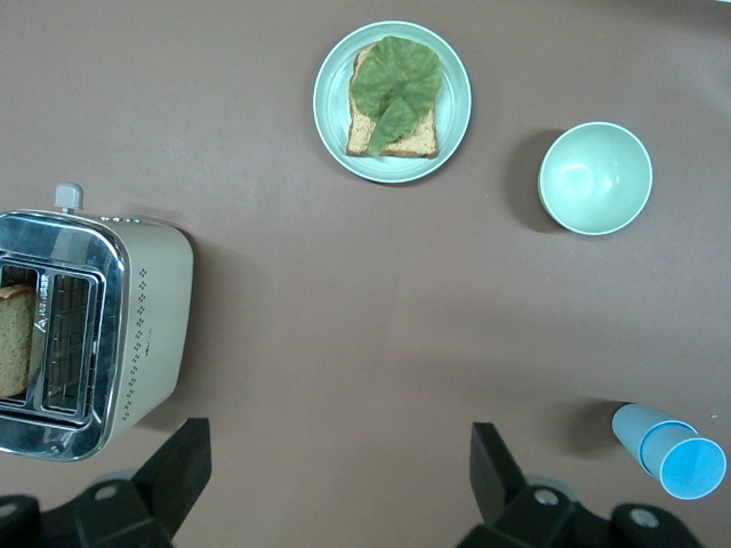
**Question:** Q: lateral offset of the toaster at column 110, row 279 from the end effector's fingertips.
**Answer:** 9.5 in to the left.

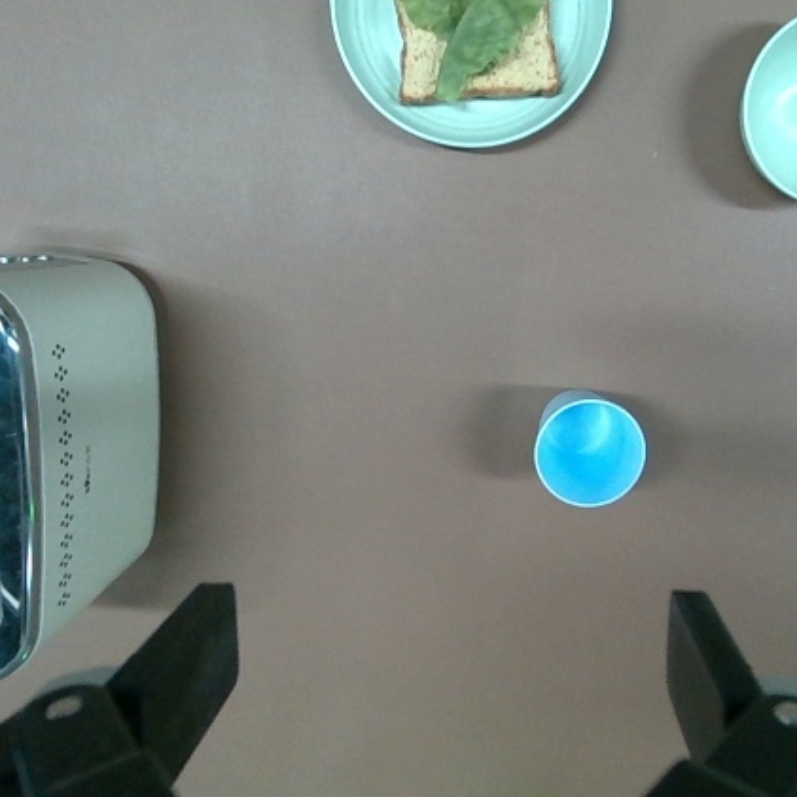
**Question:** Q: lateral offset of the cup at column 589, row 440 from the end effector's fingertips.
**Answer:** 3.2 in to the right.

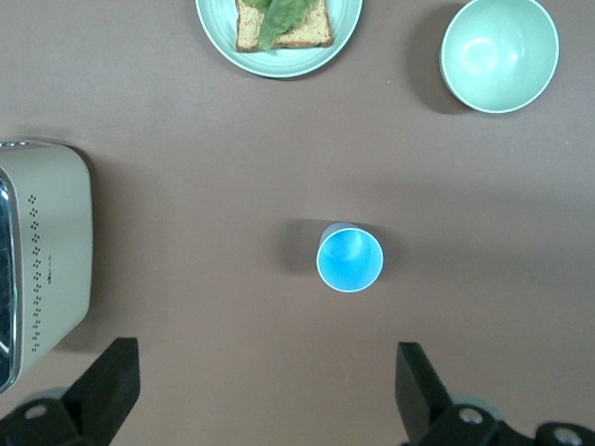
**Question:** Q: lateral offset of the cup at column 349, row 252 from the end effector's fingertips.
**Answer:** 3.2 in to the right.

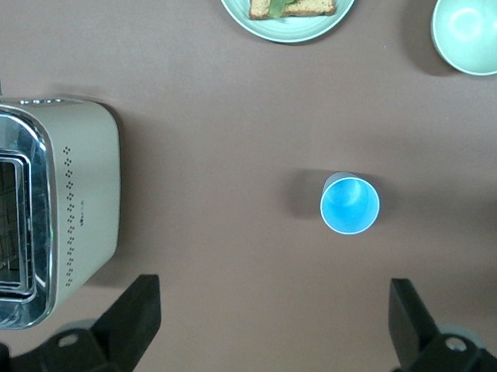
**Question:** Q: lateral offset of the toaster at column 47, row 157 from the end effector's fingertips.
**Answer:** 9.9 in to the left.

